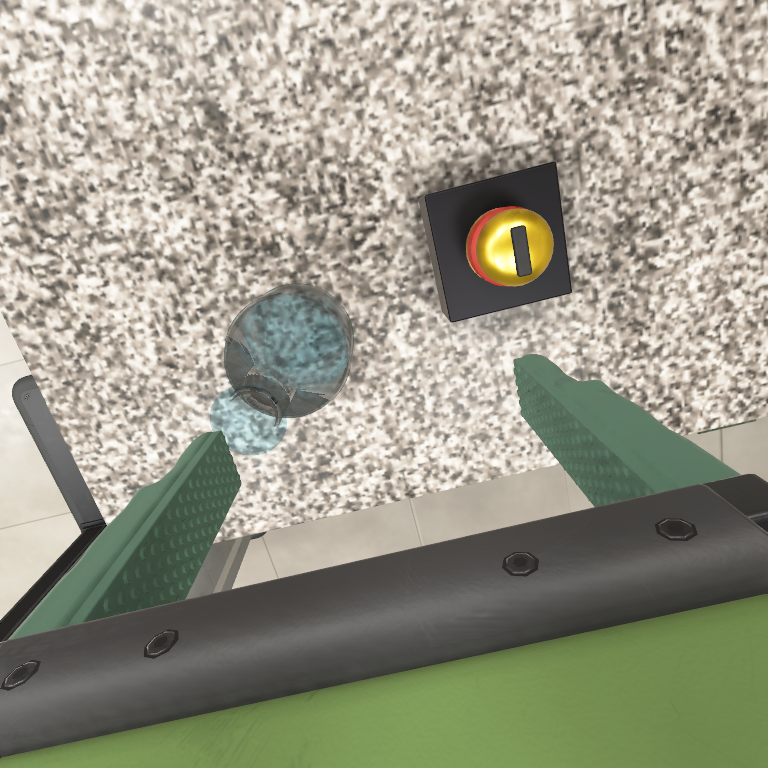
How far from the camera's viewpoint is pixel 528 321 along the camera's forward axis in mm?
447

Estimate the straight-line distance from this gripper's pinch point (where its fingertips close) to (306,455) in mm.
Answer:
311

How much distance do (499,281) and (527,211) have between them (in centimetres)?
4.9

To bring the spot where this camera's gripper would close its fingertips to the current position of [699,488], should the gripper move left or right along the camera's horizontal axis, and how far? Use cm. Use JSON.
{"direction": "right", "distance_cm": 5.0}

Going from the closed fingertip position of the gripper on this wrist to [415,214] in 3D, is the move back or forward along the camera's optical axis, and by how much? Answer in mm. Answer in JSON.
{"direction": "forward", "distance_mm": 230}

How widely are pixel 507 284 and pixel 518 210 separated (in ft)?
0.16

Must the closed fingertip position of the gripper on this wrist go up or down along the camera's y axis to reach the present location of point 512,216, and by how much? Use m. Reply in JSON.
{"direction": "up", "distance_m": 0.126}

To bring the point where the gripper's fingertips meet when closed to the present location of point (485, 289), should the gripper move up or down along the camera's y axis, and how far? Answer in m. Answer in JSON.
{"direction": "up", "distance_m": 0.090}

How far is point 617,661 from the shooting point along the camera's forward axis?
1.90 inches

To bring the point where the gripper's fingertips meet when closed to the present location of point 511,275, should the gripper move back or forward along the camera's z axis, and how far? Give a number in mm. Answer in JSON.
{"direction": "forward", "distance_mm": 150}

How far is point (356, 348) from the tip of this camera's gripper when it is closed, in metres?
0.27

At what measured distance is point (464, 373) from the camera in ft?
1.51

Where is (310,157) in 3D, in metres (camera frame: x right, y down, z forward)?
(-0.060, -0.185, 0.399)

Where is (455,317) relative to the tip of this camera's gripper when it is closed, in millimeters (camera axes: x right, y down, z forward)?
(62, -68, 208)

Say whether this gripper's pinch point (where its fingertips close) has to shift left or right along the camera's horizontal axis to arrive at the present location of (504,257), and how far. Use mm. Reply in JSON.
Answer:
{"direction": "right", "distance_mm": 85}

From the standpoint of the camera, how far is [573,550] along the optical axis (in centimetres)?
6.5

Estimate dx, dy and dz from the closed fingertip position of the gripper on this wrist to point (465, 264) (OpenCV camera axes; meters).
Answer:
(0.068, -0.108, 0.195)

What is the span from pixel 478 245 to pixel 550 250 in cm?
4.8

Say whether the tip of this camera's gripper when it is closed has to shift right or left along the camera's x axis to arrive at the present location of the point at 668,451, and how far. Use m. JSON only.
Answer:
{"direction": "right", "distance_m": 0.062}

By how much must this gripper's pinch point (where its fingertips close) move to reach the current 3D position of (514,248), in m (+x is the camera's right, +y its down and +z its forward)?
(0.091, -0.105, 0.140)
